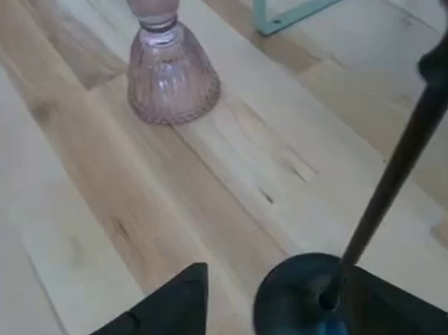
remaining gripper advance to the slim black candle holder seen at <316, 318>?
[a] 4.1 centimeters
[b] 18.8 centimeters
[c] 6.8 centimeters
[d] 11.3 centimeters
c
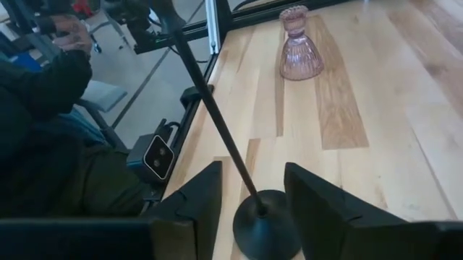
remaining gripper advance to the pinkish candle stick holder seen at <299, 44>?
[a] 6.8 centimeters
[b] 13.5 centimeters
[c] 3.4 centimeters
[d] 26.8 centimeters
d
